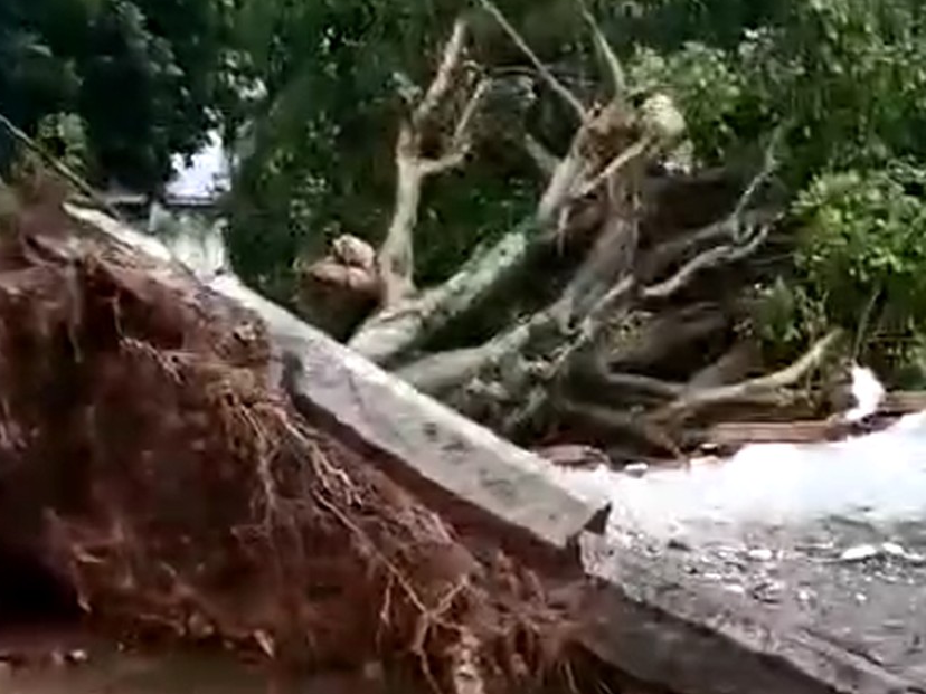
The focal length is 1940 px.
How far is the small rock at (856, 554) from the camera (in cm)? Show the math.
Opposite edges: (838, 557), (879, 550)
True size ≈ 17.4 cm
Size in pixels = √((879 − 838)² + (557 − 550)²) = 42 px
Distance = focal length × true size / size in pixels = 1940 × 17.4 / 42 = 803.7 cm
